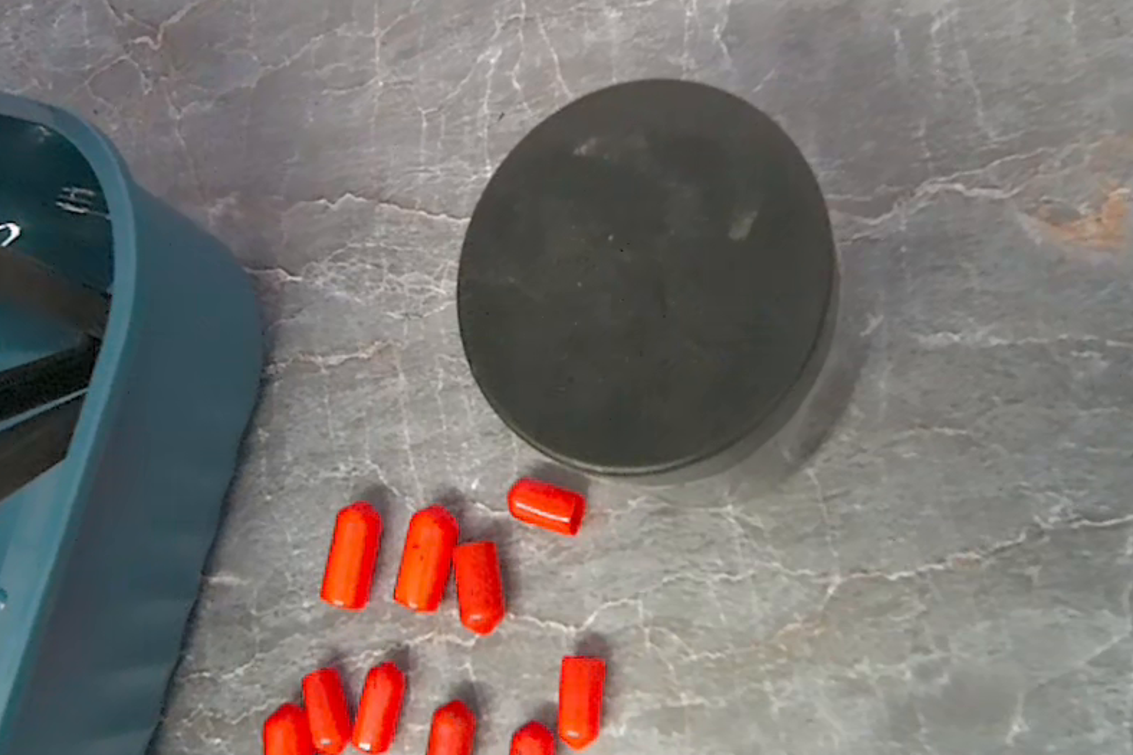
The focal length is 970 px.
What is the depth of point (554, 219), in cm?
17.9
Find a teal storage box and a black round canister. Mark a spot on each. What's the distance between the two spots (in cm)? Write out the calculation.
Teal storage box: pixel (156, 528), depth ≈ 22.8 cm
Black round canister: pixel (643, 272), depth ≈ 17.0 cm
Difference across the image ≈ 12.0 cm
Depth difference = 22.8 - 17.0 = 5.8 cm
Straight-line distance = √(difference across the image² + depth difference²) = √(12.0² + 5.8²) = 13.3 cm
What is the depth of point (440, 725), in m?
0.22
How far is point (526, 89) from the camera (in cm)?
25.7
